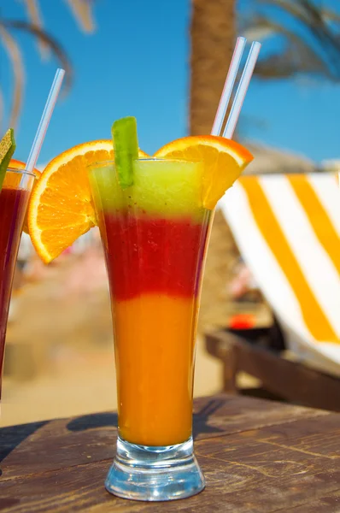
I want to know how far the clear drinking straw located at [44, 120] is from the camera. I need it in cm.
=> Maybe 56.2 cm.
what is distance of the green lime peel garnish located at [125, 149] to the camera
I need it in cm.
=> Looks like 49.7 cm.
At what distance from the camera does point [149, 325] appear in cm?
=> Approximately 51.5 cm.
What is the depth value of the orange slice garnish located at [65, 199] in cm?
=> Looks like 55.8 cm.
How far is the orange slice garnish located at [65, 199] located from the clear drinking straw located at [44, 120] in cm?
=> About 4.9 cm.
